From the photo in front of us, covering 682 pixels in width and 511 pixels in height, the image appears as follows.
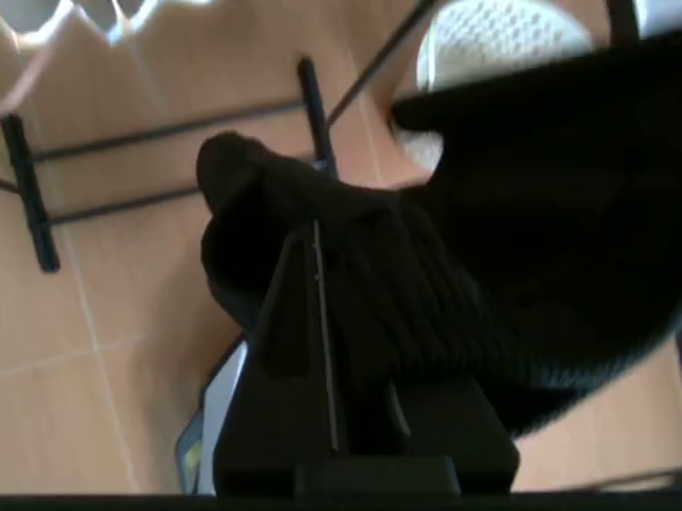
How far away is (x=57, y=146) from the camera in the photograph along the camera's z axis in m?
1.104

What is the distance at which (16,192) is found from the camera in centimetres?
99.6

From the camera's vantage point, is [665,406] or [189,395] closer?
[189,395]

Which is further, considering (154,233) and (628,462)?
(628,462)

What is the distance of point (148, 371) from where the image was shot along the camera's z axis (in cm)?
115.8

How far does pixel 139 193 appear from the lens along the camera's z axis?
1.152m

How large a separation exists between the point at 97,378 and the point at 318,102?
3.012 ft

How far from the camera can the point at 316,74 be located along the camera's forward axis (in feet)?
4.054

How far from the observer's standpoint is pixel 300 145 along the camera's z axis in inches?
49.20

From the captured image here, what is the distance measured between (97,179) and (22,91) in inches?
11.07

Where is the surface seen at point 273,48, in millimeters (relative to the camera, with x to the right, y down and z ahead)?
(-182, -558, 1235)

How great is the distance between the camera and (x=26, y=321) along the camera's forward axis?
108.9cm

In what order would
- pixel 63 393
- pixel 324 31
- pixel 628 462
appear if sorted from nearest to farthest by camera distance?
pixel 63 393
pixel 324 31
pixel 628 462

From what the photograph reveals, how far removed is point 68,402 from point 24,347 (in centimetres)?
17.7

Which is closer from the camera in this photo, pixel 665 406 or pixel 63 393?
pixel 63 393

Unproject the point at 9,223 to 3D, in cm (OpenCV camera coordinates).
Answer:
(-82.4, -8.0, 108.0)

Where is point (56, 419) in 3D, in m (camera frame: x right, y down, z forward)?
(-0.715, 0.413, 1.101)

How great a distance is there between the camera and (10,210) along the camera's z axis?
108.1cm

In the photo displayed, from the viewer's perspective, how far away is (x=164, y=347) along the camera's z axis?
3.835 feet

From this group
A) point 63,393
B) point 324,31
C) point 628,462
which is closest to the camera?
point 63,393

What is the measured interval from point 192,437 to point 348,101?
792mm

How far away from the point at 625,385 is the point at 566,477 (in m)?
0.344

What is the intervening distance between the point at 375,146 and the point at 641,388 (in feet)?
3.713
